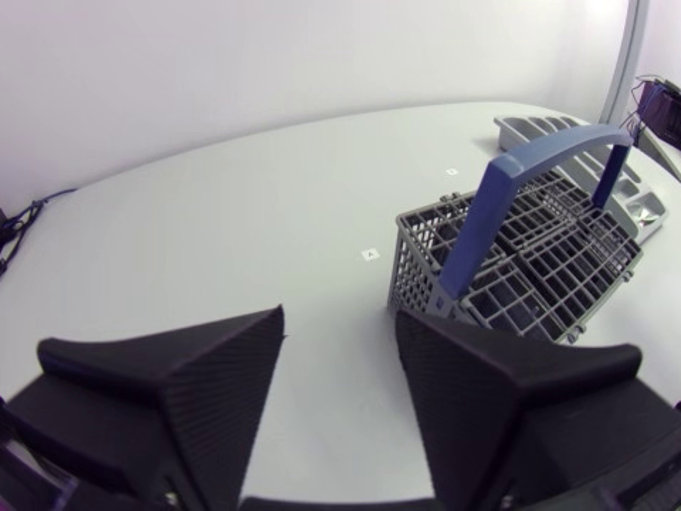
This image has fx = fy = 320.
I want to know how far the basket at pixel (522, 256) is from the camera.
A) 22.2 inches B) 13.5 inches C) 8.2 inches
C
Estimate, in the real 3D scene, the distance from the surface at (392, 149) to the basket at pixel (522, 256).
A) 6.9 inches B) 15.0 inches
B
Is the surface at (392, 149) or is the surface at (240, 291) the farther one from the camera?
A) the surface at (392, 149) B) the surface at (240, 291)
A
